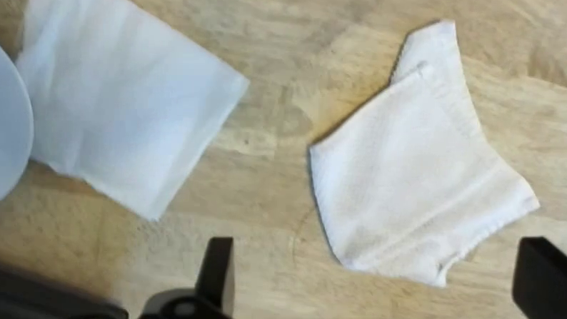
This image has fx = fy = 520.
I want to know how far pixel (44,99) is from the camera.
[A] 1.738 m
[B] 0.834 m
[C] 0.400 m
[C]
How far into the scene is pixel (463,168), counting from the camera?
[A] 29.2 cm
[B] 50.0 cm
[B]
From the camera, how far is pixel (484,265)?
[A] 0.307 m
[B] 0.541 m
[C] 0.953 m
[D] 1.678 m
[B]
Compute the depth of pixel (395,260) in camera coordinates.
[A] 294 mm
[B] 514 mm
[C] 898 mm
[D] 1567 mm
[B]
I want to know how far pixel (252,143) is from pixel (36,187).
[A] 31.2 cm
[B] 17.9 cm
[B]
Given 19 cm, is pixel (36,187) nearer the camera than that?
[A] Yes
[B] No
[B]
